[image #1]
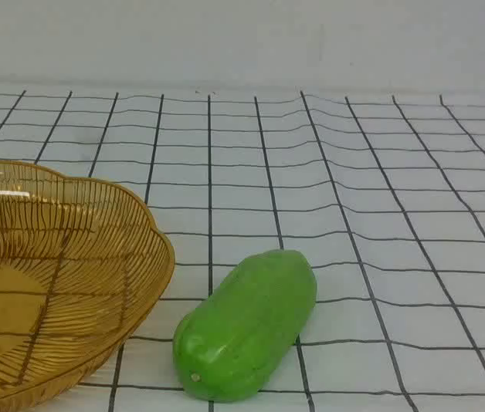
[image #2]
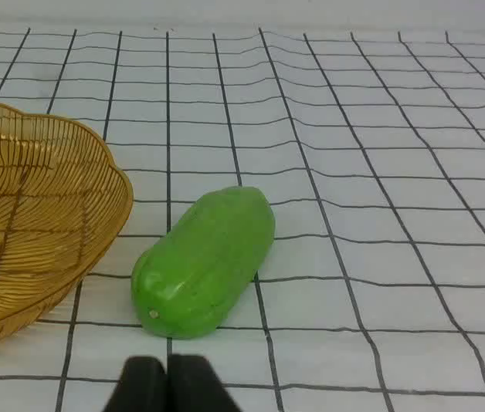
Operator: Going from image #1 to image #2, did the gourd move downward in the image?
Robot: No.
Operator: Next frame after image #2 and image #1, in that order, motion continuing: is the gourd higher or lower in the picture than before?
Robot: Lower.
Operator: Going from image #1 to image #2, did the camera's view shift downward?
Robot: Yes.
